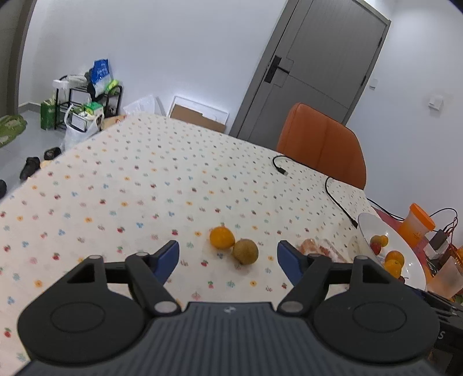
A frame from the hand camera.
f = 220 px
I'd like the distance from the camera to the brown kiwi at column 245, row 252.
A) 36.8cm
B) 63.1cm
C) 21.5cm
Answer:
C
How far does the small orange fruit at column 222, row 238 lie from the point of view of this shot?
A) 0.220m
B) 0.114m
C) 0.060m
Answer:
A
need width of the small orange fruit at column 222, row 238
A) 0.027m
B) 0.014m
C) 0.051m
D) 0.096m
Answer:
A
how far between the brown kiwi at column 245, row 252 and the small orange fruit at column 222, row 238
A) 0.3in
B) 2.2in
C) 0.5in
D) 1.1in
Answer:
D
